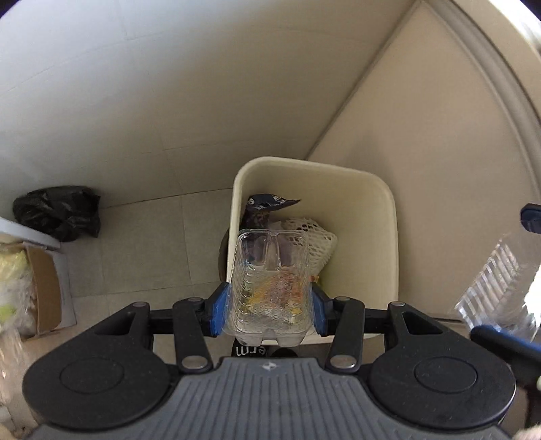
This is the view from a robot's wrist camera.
Q: I wonder if the spot at (87, 254) is further away from the camera than the beige panel at (423, 152). Return a boolean.
A: True
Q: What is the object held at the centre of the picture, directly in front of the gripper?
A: It is a clear, transparent jar-like container.
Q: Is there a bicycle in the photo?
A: No, there is no bicycle in the photo.
Q: In the actual world, the spot at (178, 295) is how far from the tiled floor at (142, 244)?
A: 0.187 m.
Q: So how much further back is the tiled floor at (142, 244) than the cream square plastic waste bin at (382, 237), then?
A: 0.382 m.
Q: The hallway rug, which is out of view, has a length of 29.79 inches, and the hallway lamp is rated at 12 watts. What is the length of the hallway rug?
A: 29.79 inches
Q: What distance is there between the beige panel at (423, 152) and the cream square plastic waste bin at (382, 237)?
A: 0.123 m.
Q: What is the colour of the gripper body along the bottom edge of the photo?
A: Black
